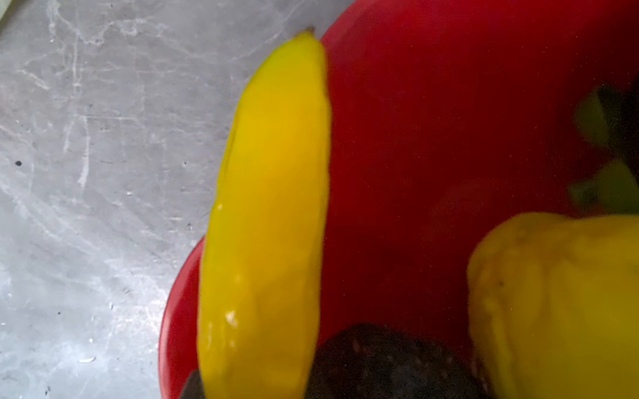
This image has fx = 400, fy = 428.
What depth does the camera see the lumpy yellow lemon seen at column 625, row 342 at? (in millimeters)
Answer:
97 mm
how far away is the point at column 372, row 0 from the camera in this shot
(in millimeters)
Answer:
94 mm
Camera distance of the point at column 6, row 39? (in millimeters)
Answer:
137 mm
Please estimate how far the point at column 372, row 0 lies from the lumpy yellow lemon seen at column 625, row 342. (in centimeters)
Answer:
8.5 cm
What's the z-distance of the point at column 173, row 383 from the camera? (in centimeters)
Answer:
10.8 cm
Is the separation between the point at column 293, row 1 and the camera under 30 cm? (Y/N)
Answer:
Y
